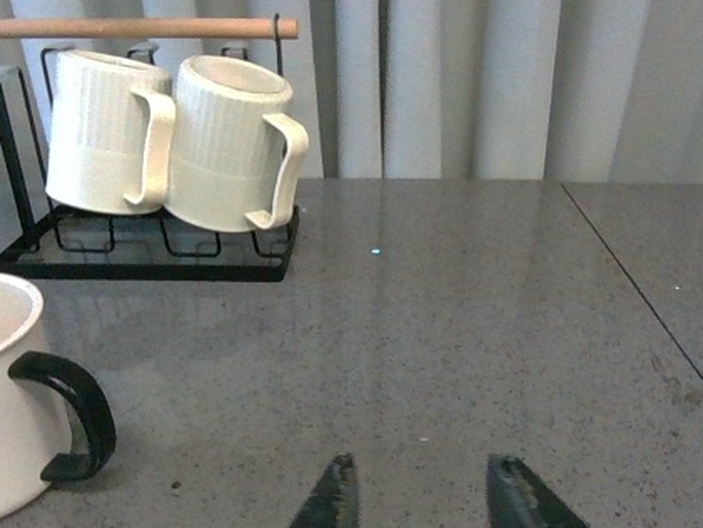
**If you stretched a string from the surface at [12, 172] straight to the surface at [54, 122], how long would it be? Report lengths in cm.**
It comes to 11.8 centimeters.

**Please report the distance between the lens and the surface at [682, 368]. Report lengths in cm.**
The depth is 40.2 centimeters.

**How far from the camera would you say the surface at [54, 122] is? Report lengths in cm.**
Maybe 46.6 centimeters.

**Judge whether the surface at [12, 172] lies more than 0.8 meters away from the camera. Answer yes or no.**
No

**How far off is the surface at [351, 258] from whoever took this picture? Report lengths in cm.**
Somewhere near 55.8 centimeters.

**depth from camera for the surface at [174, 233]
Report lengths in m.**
Around 0.597 meters.

